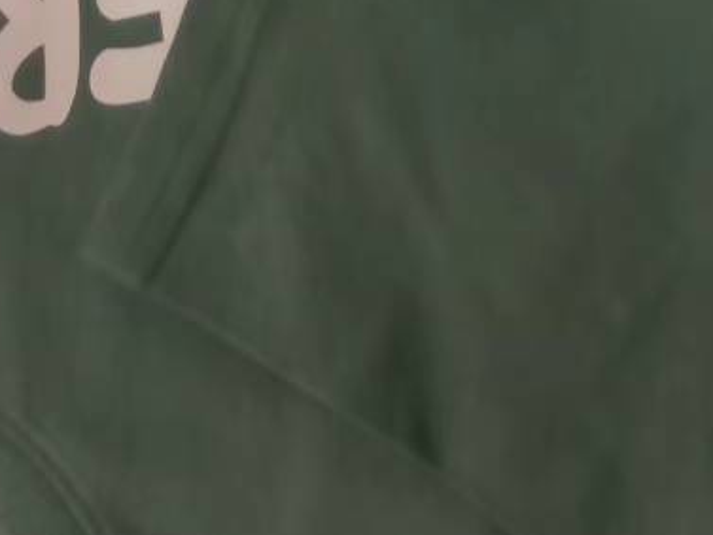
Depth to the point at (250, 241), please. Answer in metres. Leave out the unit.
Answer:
0.253
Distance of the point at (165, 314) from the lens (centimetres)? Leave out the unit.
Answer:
26.4
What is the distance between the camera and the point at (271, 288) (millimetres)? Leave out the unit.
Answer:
249
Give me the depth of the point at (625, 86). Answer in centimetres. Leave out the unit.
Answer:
21.0
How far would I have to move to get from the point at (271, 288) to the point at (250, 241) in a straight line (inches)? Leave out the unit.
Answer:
0.5
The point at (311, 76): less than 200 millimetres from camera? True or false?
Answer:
false
